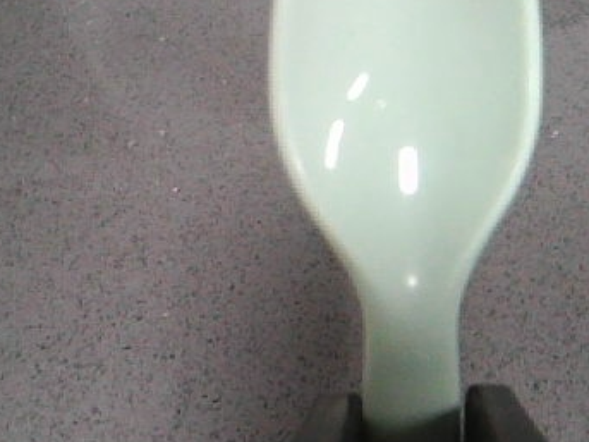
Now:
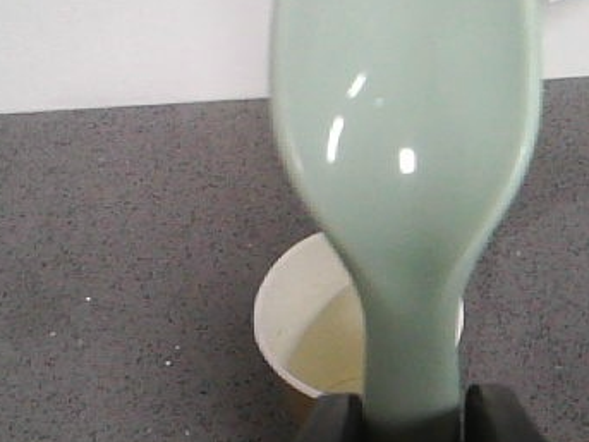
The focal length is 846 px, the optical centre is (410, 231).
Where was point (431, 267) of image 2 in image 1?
moved
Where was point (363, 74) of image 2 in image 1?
moved
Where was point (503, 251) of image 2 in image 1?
hidden
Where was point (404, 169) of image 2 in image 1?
moved
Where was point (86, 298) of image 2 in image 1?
[161, 38]
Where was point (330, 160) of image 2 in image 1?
moved
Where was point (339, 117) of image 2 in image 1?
moved
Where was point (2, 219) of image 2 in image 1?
out of view
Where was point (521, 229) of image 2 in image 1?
hidden
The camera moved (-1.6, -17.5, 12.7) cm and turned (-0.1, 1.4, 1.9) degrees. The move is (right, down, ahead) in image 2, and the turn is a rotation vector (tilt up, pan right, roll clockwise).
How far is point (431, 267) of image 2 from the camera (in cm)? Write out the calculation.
Match in image 1: it moved, so can't triangulate
Estimated depth ≈ 12.0 cm
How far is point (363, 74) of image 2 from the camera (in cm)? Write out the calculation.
Match in image 1: it moved, so can't triangulate
Estimated depth ≈ 12.8 cm
